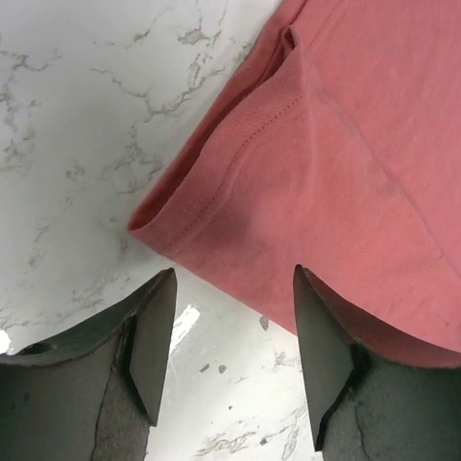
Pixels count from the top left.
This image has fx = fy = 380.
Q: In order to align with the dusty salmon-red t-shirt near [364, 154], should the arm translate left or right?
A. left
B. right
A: B
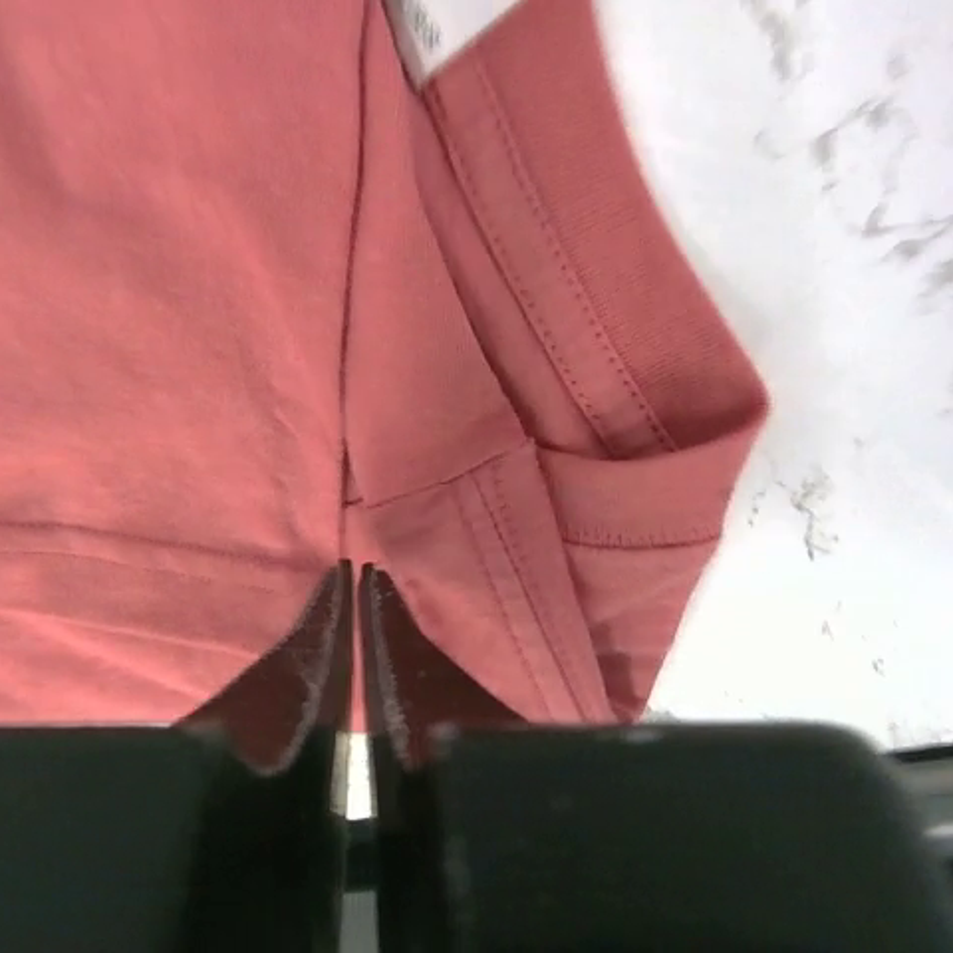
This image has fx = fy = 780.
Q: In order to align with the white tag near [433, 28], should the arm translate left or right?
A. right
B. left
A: A
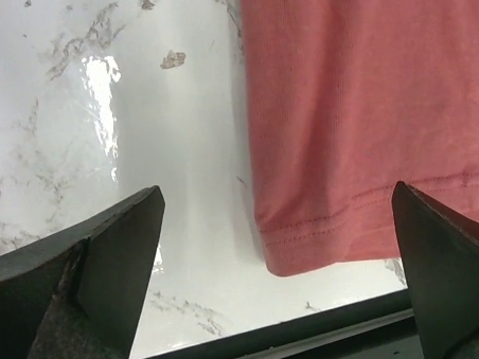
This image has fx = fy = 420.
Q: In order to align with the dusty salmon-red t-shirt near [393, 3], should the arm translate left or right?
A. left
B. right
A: B
